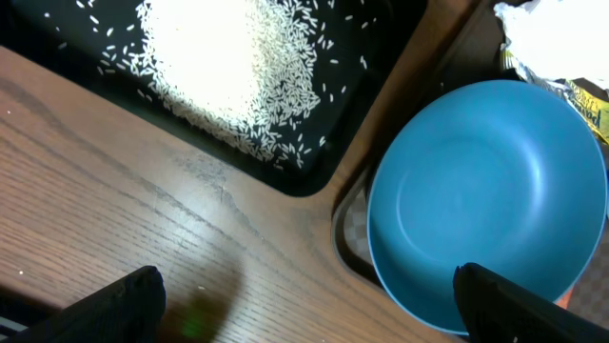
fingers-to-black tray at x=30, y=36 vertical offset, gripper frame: Up: 63 millimetres
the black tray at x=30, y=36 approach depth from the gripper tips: 171 millimetres
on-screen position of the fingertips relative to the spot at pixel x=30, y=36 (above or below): Below
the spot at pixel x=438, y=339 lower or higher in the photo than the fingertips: Lower
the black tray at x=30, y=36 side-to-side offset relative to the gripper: Left: 199 millimetres
